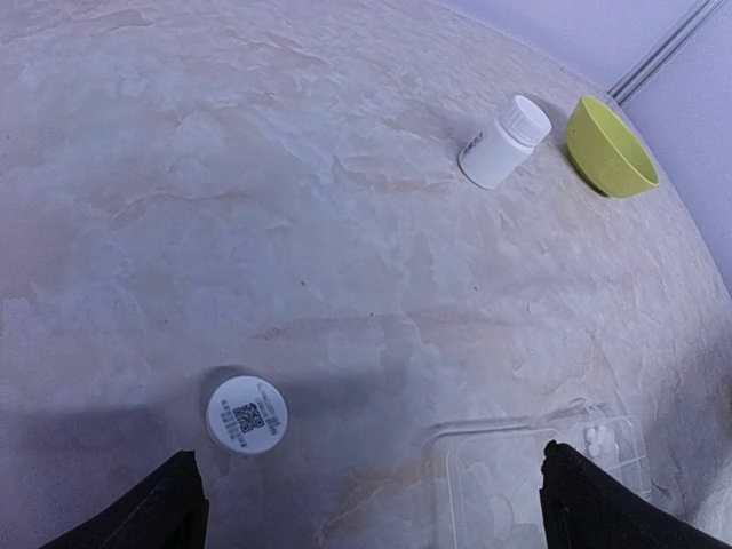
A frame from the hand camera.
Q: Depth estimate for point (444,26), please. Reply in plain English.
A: The camera is separated from point (444,26) by 38.7 centimeters.
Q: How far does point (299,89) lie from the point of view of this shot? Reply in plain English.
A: The range from the camera to point (299,89) is 22.0 centimeters.
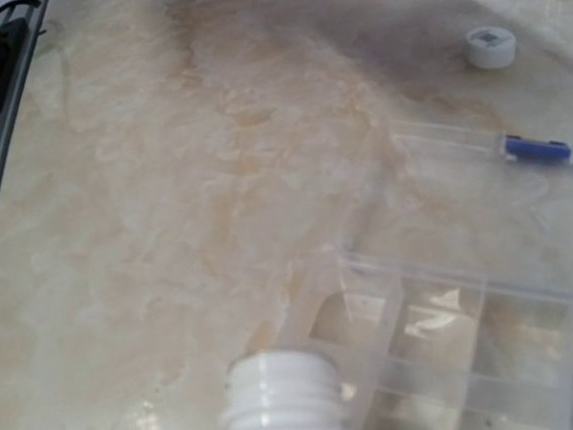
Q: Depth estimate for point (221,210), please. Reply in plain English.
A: The camera is separated from point (221,210) by 20.3 centimeters.
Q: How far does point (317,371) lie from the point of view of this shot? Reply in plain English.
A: The range from the camera to point (317,371) is 9.1 centimeters.
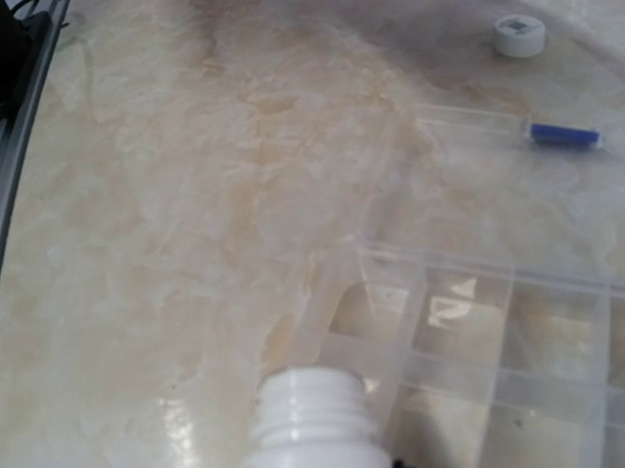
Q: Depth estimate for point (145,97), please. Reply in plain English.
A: The camera is separated from point (145,97) by 27.0 centimeters.
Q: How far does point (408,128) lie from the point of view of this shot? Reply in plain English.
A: The range from the camera to point (408,128) is 20.2 centimeters.
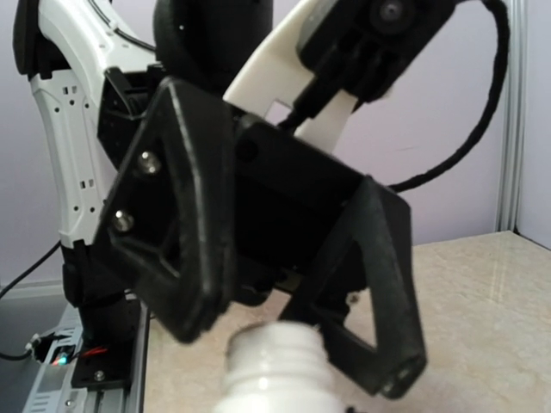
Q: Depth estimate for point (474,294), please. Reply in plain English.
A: The camera is separated from point (474,294) by 60.6 centimeters.
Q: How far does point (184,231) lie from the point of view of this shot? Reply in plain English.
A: The range from the camera to point (184,231) is 10.0 centimeters.
